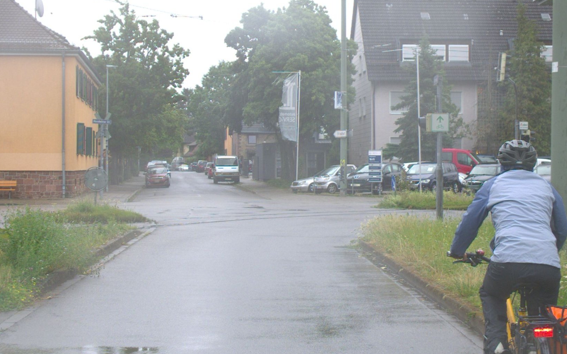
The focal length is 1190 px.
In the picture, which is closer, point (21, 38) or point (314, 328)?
point (314, 328)

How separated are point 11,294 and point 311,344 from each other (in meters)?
3.79

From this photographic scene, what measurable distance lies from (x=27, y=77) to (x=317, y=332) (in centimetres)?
4530

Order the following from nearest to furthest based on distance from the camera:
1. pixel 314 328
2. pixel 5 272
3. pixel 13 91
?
pixel 314 328, pixel 5 272, pixel 13 91

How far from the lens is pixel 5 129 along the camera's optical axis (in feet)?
178

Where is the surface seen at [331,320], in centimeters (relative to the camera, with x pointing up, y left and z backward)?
(-144, -49, -1199)

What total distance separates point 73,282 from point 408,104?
189 ft

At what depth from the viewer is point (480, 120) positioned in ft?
249

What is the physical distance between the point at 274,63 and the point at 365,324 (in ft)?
200

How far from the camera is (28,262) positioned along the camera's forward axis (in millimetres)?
14129

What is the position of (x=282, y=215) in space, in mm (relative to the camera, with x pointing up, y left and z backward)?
(-1116, 31, -35115)

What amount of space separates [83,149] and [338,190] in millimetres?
14666

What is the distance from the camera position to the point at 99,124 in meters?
64.3

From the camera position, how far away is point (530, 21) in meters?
74.0

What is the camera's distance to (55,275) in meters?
14.5

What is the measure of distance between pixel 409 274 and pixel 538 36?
5829 cm

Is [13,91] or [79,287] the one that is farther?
[13,91]

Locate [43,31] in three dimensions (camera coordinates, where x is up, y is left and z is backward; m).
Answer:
(6.69, 11.11, -55.06)

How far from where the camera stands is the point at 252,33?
7922 centimetres

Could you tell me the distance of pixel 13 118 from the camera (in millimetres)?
54250

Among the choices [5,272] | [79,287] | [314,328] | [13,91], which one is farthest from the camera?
[13,91]

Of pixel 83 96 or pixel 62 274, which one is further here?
pixel 83 96

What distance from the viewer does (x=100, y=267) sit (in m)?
15.9
